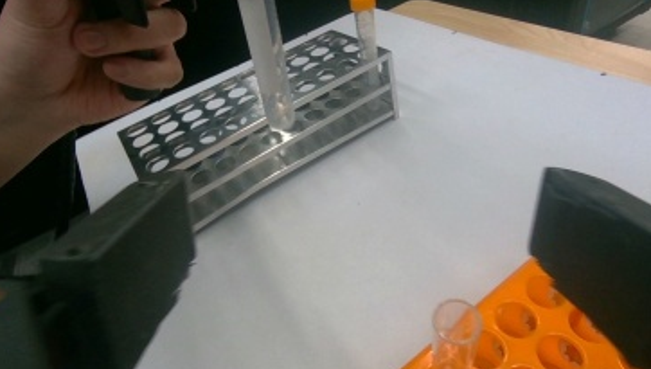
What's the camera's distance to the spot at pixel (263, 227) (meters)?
0.334 m.
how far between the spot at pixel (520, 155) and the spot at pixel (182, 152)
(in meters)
Around 0.282 m.
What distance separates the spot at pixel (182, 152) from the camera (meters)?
Its depth is about 0.319 m.
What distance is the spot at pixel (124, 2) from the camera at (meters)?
It's roughly 0.192 m from the lens.
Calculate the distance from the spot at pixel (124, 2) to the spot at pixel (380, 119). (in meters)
Close to 0.255 m.
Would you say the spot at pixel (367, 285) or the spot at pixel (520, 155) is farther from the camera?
The farther one is the spot at pixel (520, 155).
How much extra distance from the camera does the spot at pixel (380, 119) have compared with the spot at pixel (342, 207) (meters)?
I'd say 0.064 m.
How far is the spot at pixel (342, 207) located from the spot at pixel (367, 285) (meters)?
Somewhere around 0.080 m.
